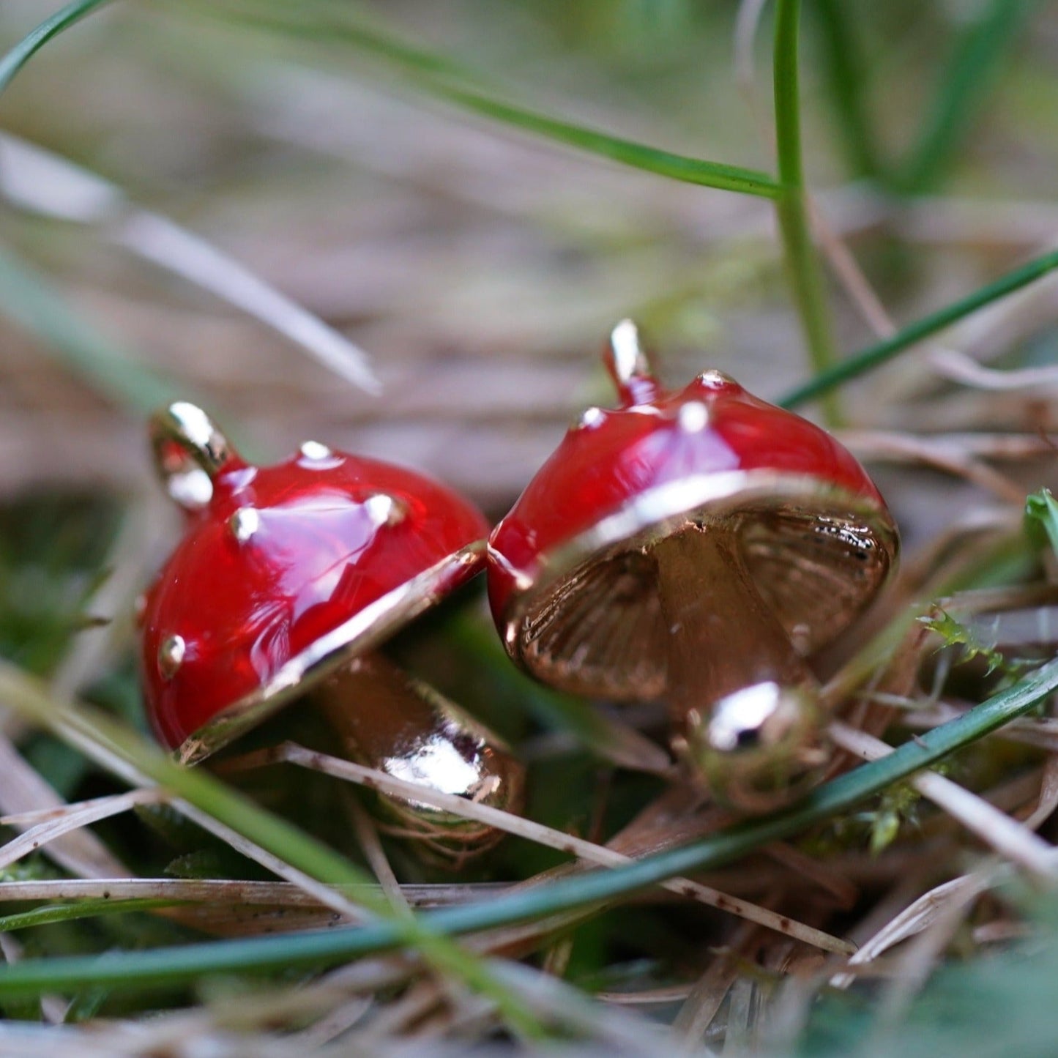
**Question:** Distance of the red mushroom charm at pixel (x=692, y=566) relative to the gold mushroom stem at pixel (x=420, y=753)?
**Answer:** The 3D distance between the gold mushroom stem at pixel (x=420, y=753) and the red mushroom charm at pixel (x=692, y=566) comes to 0.011 m.

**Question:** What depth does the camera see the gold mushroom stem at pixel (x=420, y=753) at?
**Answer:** Judging by eye, the gold mushroom stem at pixel (x=420, y=753) is 0.056 m from the camera.

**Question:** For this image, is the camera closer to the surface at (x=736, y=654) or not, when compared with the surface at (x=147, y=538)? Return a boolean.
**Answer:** True

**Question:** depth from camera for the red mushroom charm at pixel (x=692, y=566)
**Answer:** The range from the camera to the red mushroom charm at pixel (x=692, y=566) is 0.055 m.

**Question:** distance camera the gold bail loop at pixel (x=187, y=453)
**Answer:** Seen from the camera, the gold bail loop at pixel (x=187, y=453) lies at a depth of 0.058 m.

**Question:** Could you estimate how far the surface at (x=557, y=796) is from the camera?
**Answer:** The distance from the camera to the surface at (x=557, y=796) is 0.062 m.

